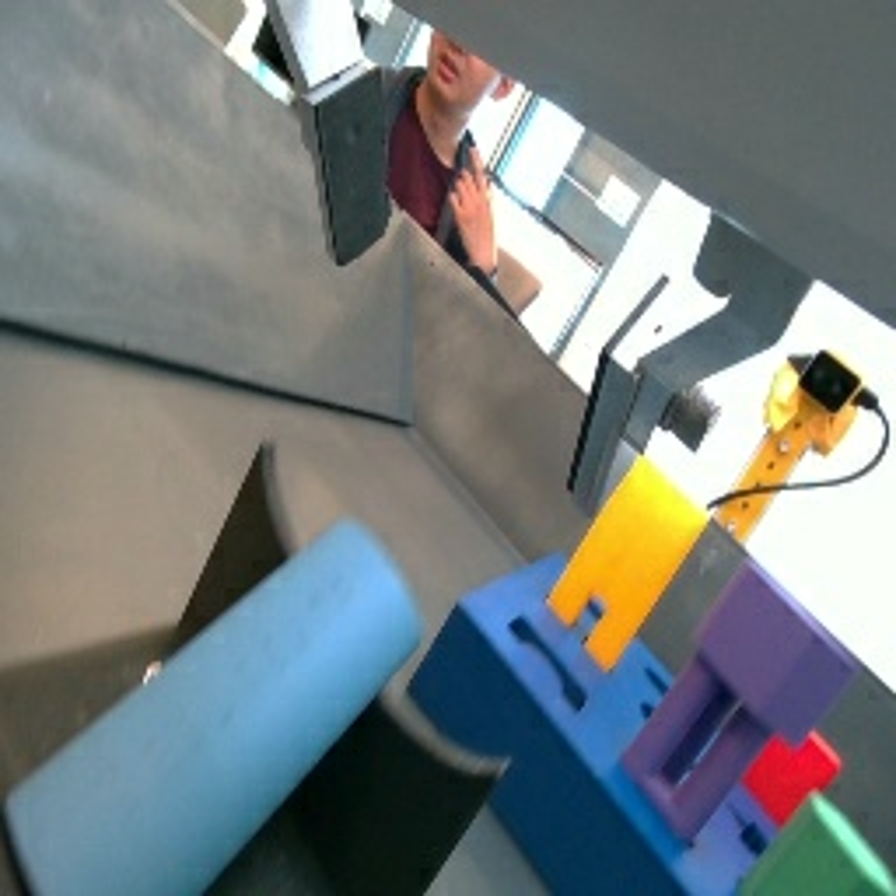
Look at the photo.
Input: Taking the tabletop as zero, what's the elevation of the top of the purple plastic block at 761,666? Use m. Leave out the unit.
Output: 0.146
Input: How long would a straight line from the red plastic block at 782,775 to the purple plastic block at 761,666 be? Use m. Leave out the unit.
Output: 0.178
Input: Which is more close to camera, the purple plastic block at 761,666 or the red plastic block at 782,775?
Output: purple plastic block
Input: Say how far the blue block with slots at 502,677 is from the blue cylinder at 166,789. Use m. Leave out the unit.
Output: 0.179
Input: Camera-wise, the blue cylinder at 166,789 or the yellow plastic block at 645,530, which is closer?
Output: blue cylinder
